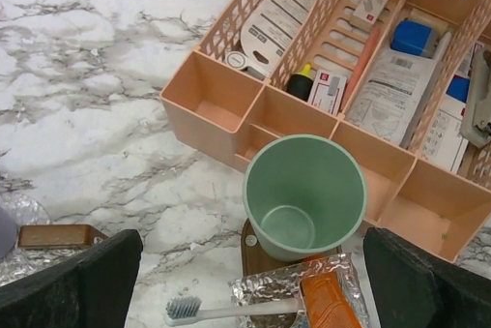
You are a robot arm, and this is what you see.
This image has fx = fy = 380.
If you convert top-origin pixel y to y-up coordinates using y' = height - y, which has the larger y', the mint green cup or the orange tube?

the mint green cup

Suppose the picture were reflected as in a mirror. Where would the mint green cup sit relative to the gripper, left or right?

left

